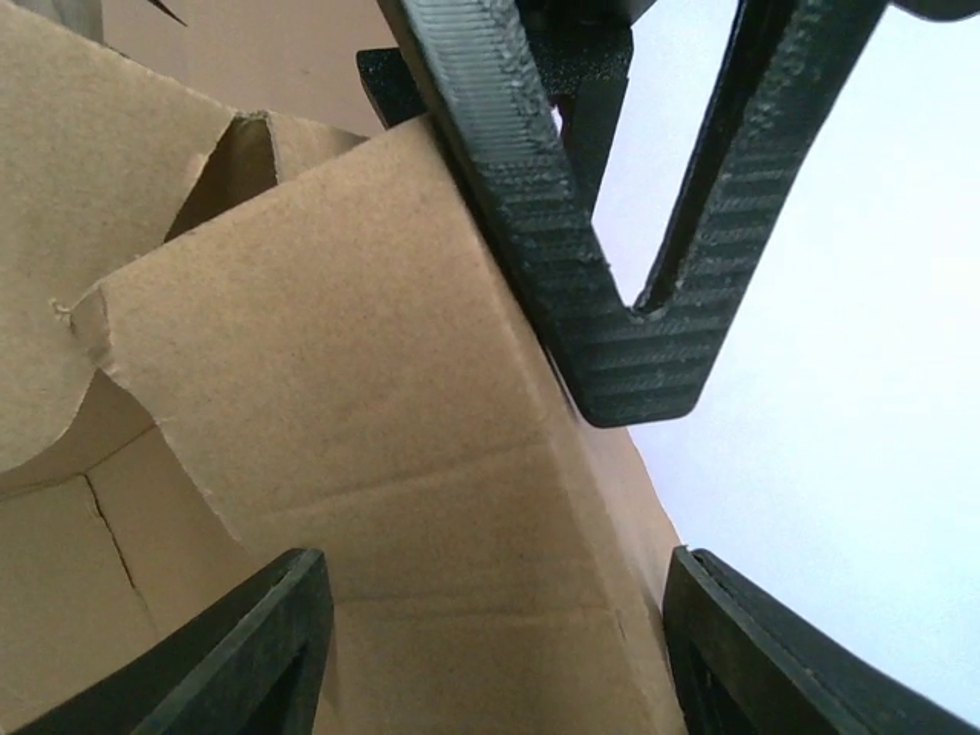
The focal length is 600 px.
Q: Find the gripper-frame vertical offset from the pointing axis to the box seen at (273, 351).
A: It's 37 mm up in the gripper's frame.
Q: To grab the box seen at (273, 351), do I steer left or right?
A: Left, I think.
